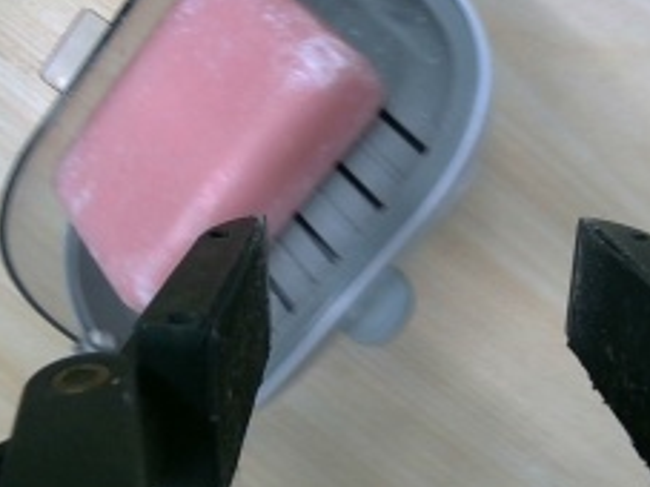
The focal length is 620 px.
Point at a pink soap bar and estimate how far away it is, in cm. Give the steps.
Location: (233, 116)
Edges: (100, 267), (311, 14)
Apparent size = sqrt((311 - 100)^2 + (267 - 14)^2) = 329 px
True size: about 7.6 cm
Distance = focal length * true size / apparent size = 620 * 7.6 / 329 = 14.3 cm
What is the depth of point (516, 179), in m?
0.186
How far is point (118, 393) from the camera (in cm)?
6.5
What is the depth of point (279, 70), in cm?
13.3
